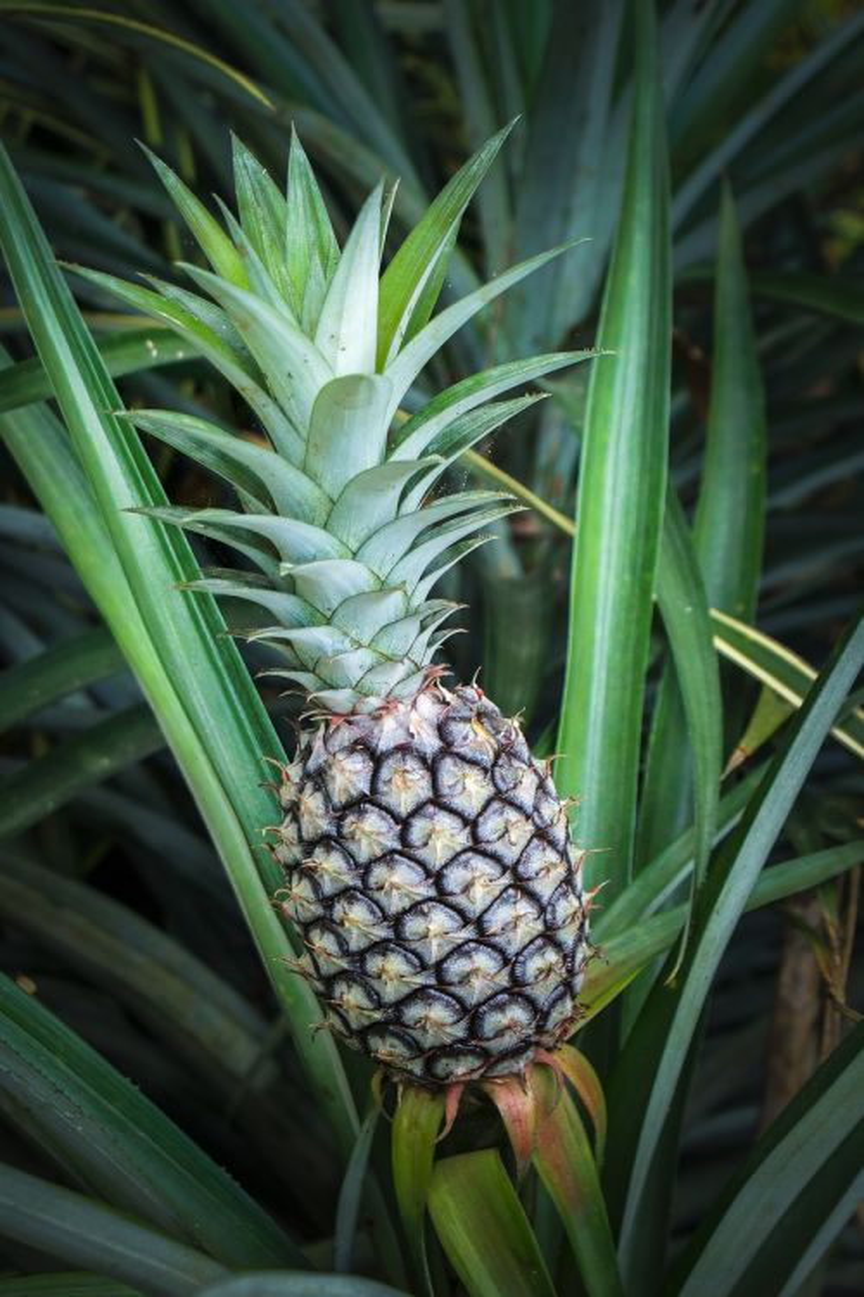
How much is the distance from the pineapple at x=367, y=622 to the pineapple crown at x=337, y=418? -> The distance is about 0.074 meters.
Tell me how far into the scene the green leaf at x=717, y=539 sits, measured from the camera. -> That's 0.865 meters.
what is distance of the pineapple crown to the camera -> 0.634 meters or so.
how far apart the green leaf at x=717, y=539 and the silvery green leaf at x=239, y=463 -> About 0.273 meters apart.
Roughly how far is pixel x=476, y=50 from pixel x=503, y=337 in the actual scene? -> They're about 0.222 meters apart.
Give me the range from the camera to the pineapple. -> It's roughly 0.659 meters from the lens.
